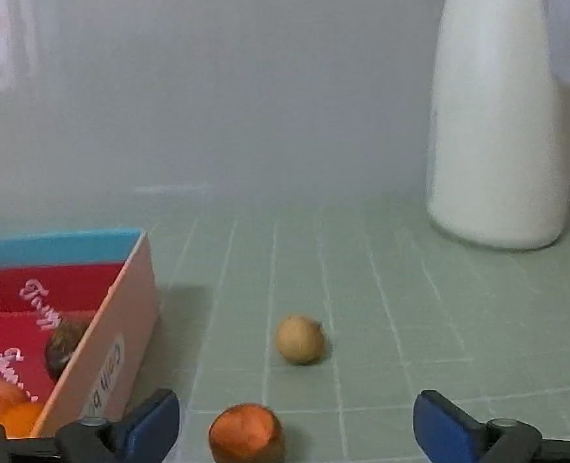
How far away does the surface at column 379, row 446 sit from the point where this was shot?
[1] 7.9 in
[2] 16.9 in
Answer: 1
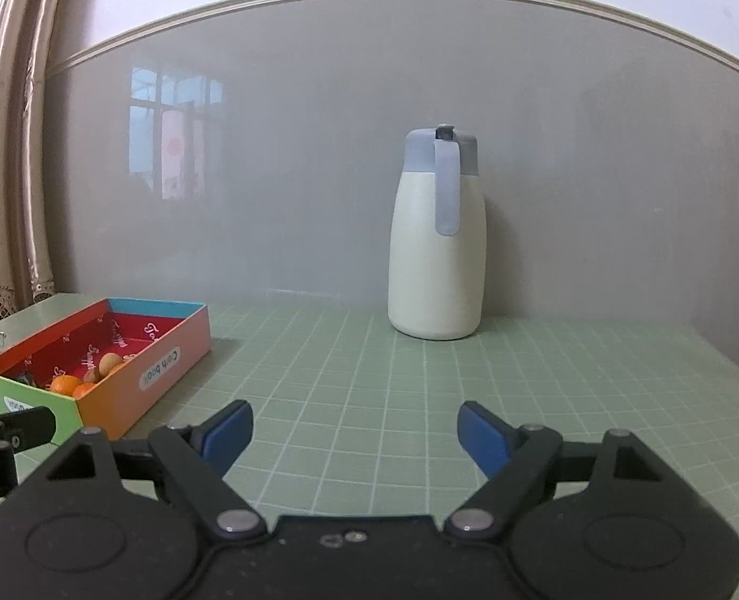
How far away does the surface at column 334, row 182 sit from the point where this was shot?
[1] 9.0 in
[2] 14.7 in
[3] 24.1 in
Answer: 3
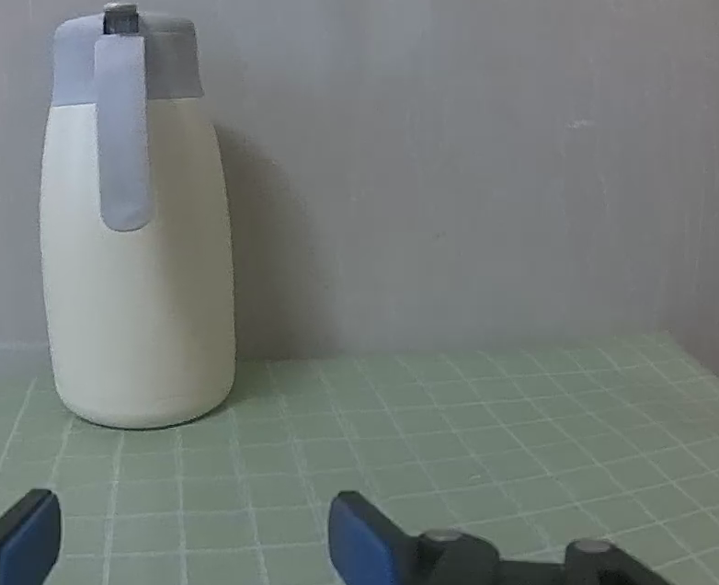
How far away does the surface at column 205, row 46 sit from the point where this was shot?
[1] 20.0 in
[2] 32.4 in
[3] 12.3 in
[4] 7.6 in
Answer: 1
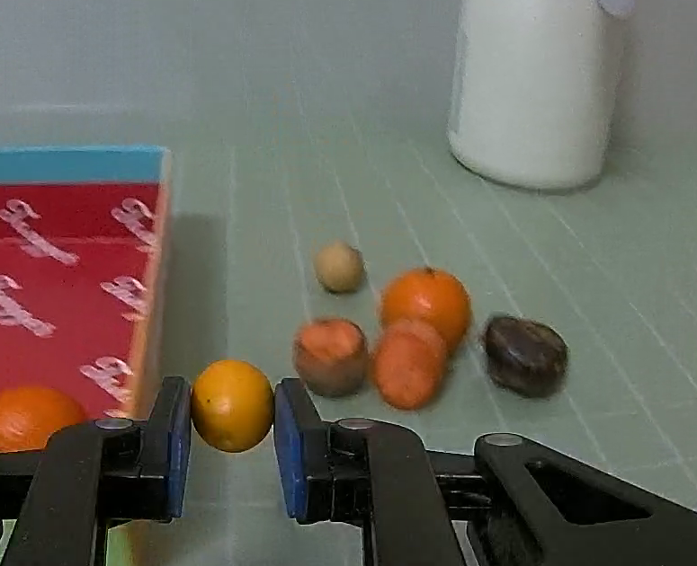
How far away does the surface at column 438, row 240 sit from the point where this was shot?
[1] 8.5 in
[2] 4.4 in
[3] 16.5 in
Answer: 3
